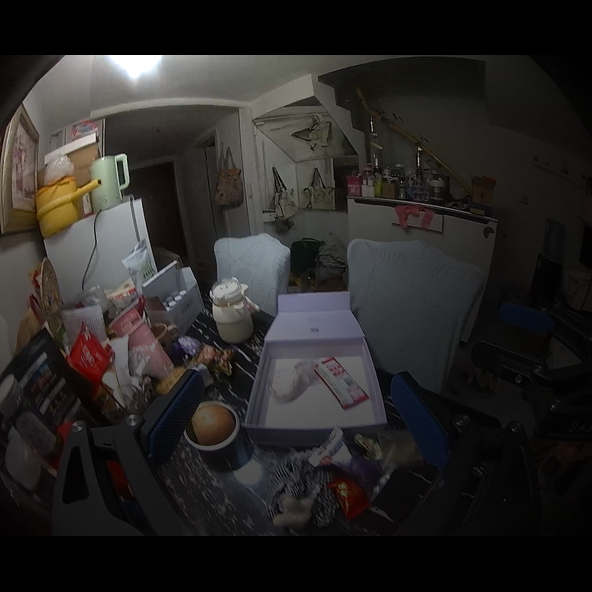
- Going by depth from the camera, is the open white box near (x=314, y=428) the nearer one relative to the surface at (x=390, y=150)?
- Yes.
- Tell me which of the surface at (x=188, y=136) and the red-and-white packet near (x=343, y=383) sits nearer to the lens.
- The red-and-white packet near (x=343, y=383).
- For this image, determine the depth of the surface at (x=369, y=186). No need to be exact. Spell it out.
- One hundred fifty-two centimetres.
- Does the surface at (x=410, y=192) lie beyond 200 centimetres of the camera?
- No.
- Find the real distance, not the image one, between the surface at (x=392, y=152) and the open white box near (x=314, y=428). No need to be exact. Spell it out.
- Two hundred nine centimetres.
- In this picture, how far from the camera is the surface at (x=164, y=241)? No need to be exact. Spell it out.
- Three hundred twenty centimetres.
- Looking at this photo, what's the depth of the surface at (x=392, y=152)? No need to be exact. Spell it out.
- One hundred fifty centimetres.
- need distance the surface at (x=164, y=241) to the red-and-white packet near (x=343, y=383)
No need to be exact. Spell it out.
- Three hundred seventy-eight centimetres.
